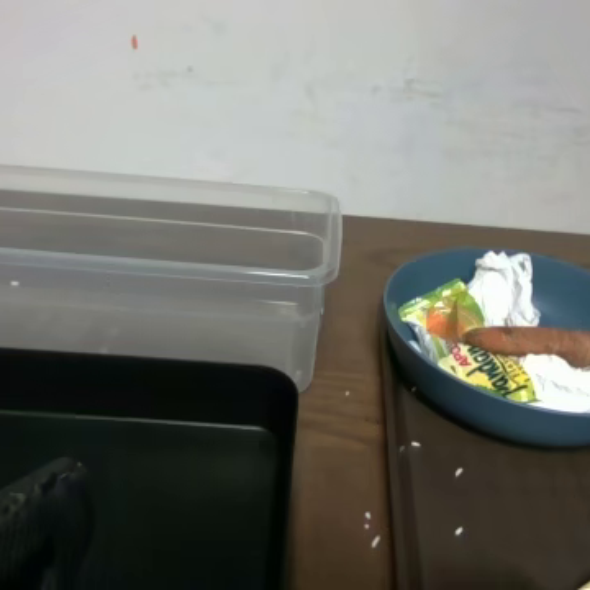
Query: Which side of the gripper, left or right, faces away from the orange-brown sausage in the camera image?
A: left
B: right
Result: A
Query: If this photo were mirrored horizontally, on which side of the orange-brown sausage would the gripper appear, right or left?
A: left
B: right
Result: B
